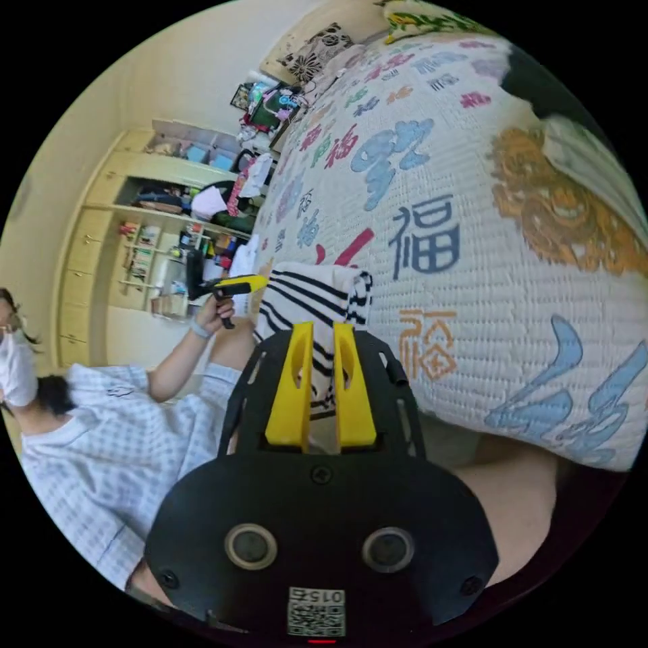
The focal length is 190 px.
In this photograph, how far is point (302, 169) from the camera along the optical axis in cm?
49.0

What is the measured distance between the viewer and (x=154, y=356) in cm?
227.1

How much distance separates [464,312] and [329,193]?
34.4 cm

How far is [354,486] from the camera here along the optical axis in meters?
0.041

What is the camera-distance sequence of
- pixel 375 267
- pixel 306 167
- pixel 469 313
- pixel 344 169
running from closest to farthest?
pixel 469 313, pixel 375 267, pixel 344 169, pixel 306 167

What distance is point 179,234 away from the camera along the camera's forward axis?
7.351 feet

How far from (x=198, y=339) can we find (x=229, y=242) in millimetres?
2489

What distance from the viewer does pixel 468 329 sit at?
122 millimetres

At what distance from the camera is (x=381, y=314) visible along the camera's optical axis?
0.198 m

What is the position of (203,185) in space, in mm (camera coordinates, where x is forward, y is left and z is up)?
(1901, 1686, 2033)

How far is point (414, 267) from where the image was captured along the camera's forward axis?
0.550ft

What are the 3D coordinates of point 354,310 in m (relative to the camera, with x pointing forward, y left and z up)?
(0.210, -0.036, 0.021)

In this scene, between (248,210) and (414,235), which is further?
(248,210)

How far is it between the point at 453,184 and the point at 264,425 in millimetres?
247

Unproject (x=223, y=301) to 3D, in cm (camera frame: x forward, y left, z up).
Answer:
(42.8, 24.4, 7.0)

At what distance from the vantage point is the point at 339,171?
303mm

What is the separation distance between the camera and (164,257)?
2.248 m

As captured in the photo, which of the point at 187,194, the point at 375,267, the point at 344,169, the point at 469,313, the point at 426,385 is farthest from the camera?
the point at 187,194

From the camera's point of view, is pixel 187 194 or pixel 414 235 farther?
pixel 187 194

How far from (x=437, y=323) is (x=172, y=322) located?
3.347m

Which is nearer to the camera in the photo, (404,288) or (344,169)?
(404,288)

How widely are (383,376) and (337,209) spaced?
31.6 centimetres

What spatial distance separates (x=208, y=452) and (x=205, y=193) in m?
2.380
